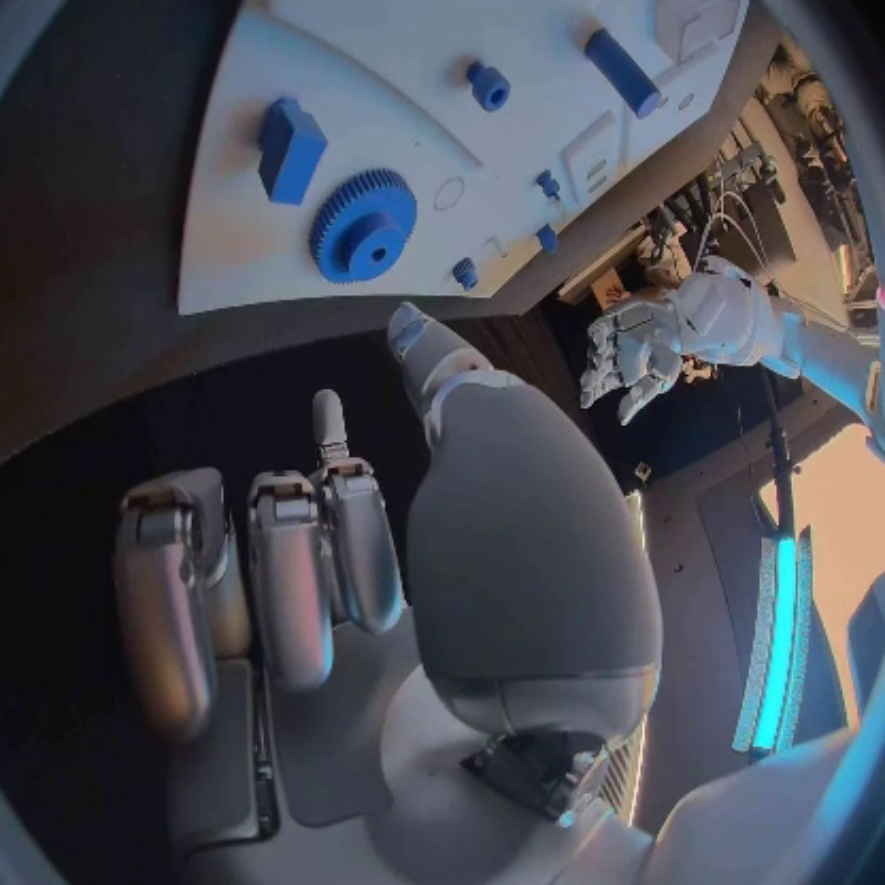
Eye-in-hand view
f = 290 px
- the gear grasp width: 5.5 cm
- estimated depth of the blue block: 6.3 cm
- the gear ↔ the blue block distance: 6.3 cm
